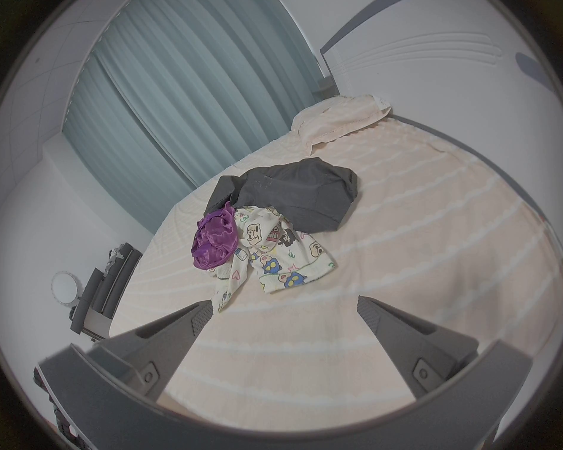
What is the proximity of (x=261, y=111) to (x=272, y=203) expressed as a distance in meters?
1.302

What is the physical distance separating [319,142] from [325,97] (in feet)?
2.788

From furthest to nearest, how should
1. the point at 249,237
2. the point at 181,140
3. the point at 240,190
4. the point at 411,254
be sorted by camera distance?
the point at 181,140
the point at 240,190
the point at 249,237
the point at 411,254

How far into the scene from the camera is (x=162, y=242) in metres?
0.893

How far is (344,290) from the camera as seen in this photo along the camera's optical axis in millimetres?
221

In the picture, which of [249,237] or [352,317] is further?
[249,237]

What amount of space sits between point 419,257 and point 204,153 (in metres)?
1.800

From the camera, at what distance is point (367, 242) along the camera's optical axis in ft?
0.838

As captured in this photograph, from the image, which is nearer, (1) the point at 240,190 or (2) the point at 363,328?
(2) the point at 363,328

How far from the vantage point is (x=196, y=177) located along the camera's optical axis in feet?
5.290

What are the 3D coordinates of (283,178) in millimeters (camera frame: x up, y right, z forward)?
(115, 6, 368)

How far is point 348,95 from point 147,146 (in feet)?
6.652

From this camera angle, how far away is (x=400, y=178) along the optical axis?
0.303 metres

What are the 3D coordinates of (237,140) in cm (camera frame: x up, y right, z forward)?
(82.6, -43.0, 136.1)

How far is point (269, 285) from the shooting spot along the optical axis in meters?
0.279

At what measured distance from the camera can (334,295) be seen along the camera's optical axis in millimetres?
224

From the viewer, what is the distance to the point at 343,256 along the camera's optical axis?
0.858ft

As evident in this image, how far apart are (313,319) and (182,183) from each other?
6.619 ft

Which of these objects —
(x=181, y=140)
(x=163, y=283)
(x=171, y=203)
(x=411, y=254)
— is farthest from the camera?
(x=171, y=203)

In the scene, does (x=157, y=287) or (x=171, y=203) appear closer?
(x=157, y=287)

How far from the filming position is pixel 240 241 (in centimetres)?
36.3

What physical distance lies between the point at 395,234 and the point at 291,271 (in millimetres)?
206

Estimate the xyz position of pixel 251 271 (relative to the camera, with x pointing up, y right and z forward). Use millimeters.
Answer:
(-109, -70, 345)
